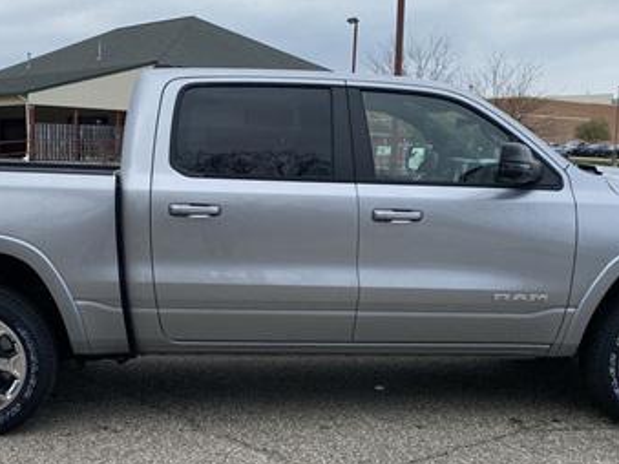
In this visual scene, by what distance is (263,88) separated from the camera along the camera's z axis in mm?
4993

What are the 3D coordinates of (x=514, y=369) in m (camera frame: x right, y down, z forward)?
(1.47, 0.99, 6.46)

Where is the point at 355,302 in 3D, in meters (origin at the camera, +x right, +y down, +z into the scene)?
(0.24, 0.38, 4.81)

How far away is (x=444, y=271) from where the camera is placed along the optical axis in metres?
4.86

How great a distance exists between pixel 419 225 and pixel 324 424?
1.24m

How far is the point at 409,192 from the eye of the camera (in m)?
4.83

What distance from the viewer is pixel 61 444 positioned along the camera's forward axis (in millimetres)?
4587

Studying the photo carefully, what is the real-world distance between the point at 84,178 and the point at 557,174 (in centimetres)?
252

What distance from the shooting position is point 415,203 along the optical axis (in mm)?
4807

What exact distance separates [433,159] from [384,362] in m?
2.12

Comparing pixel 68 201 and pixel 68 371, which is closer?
pixel 68 201

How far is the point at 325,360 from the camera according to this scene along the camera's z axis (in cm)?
658

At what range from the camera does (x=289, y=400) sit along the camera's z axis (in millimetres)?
5513

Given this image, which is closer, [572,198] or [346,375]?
[572,198]

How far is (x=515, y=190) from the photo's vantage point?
16.1 ft

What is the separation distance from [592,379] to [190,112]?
266cm

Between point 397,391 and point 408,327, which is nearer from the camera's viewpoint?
point 408,327

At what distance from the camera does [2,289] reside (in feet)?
15.5

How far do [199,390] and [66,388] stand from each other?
867 mm

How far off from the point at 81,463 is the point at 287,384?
186 cm

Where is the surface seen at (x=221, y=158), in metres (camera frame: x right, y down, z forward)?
(-0.47, -0.39, 4.84)
